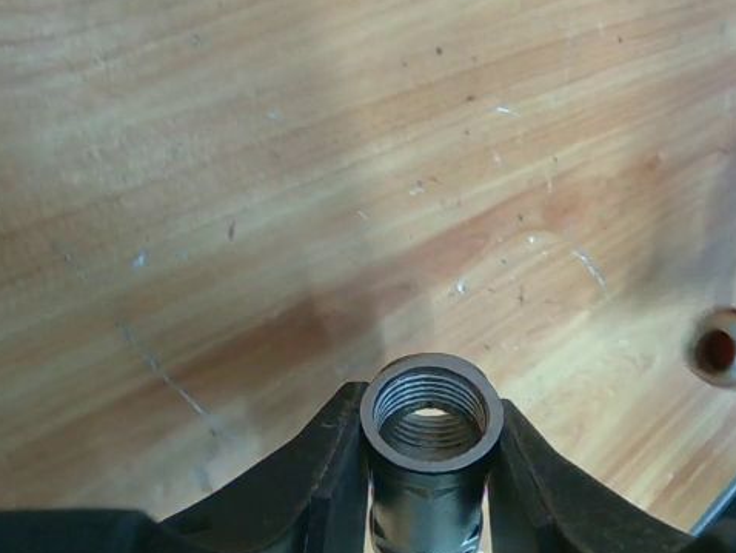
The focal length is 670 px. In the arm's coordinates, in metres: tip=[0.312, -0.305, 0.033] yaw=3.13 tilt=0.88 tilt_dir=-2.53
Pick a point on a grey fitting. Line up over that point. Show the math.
Grey fitting: at (433, 408)
Going straight down, the gripper lands at: (370, 372)
Gap right in the image: about -0.007 m, after correcting for the viewing angle (in raw pixels, the point is right of the landing spot)
Gap up in the image: about 0.006 m, after correcting for the viewing angle (in raw pixels, the point is below the landing spot)
Image right, in the arm's axes = (cos(yaw), sin(yaw)) = (cos(3.13), sin(3.13)) = (-1.000, 0.012)
Image up, in the arm's axes = (-sin(yaw), cos(yaw)) = (-0.012, -1.000)
Move = gap right * image right + gap up * image up = -0.007 * (-1.000, 0.012) + 0.006 * (-0.012, -1.000) = (0.007, -0.006) m
Goal = tip + move = (0.312, -0.305) + (0.007, -0.006) = (0.319, -0.311) m
Distance to move = sqrt(0.007^2 + (-0.006)^2) = 0.009 m
Already lined up (within 0.02 m)? 0.009 < 0.02, so yes
